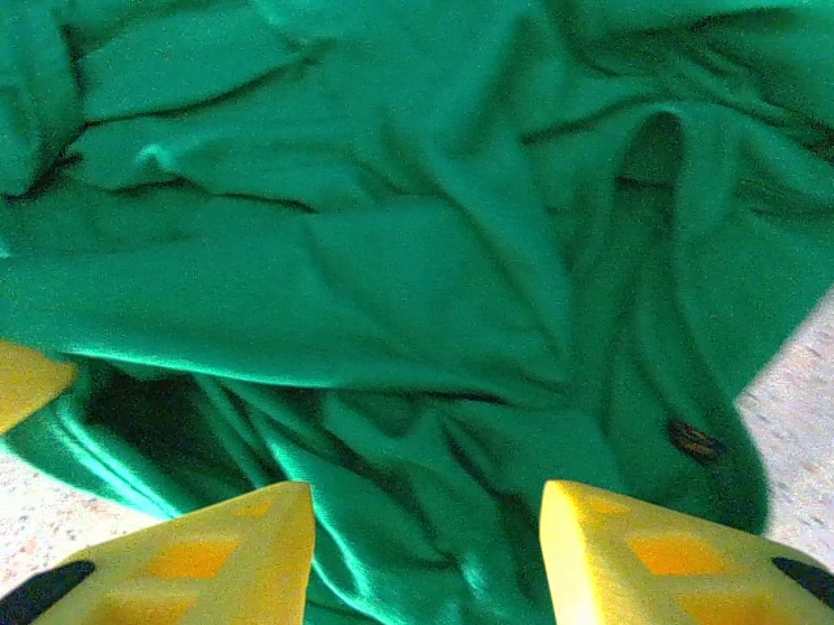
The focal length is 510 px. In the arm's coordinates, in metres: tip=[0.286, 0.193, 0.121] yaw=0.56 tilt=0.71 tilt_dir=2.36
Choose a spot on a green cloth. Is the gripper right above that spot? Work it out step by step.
Green cloth: at (415, 259)
Where the gripper would land: (468, 476)
Gap right in the picture ~ -0.014 m
Gap up in the picture ~ 0.069 m
Picture right, in the arm's axes = (cos(yaw), sin(yaw)) = (cos(0.56), sin(0.56)) = (0.847, 0.531)
Picture up, in the arm's axes = (-sin(yaw), cos(yaw)) = (-0.531, 0.847)
Move = gap right * picture right + gap up * picture up = -0.014 * (0.847, 0.531) + 0.069 * (-0.531, 0.847) = (-0.048, 0.051) m
Goal = tip + move = (0.286, 0.193) + (-0.048, 0.051) = (0.238, 0.244) m
Length of the move = sqrt((-0.048)**2 + 0.051**2) = 0.070 m
Lined up (within 0.02 m)? 0.070 >= 0.02, so no
